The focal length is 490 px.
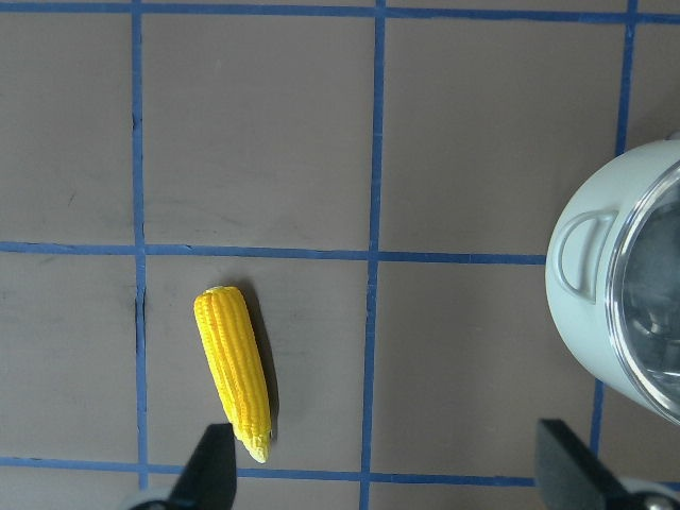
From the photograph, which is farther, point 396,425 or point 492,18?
point 396,425

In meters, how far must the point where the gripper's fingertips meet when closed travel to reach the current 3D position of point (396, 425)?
0.384

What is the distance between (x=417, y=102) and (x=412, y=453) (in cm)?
36.5

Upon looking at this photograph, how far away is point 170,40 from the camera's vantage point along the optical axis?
1.599 feet

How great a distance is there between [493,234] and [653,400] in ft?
0.655

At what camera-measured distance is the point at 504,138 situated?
0.489 m

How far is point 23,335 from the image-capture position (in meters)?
0.522

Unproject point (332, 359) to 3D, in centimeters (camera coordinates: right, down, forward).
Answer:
(-1.3, 11.1, 51.6)

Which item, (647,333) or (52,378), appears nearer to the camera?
(647,333)

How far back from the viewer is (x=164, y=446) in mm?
531

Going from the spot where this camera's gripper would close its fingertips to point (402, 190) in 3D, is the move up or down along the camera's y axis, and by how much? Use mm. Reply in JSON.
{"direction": "up", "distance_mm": 122}

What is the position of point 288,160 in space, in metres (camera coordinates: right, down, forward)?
(-0.057, -0.094, 0.497)

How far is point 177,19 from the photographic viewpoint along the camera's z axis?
485mm

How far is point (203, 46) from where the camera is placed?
48.7 centimetres

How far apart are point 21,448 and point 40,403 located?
2.30 inches

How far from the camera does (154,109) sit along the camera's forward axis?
495 mm

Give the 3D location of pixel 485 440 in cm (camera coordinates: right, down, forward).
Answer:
(14.9, 19.8, 52.0)

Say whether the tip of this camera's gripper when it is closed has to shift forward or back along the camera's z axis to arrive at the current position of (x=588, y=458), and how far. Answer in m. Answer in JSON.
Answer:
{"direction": "back", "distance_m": 0.041}

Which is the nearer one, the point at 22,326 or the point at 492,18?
the point at 492,18

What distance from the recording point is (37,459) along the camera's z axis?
0.535 metres

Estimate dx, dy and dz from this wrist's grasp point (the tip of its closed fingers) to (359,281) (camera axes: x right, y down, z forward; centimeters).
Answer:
(0.4, -3.1, 34.7)

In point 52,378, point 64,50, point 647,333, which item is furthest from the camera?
point 52,378

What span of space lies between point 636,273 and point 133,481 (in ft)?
1.839

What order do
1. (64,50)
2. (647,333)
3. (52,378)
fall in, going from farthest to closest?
(52,378) > (64,50) > (647,333)

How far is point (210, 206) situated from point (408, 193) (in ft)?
0.663

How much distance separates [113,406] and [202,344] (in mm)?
120

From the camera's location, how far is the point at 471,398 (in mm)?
516
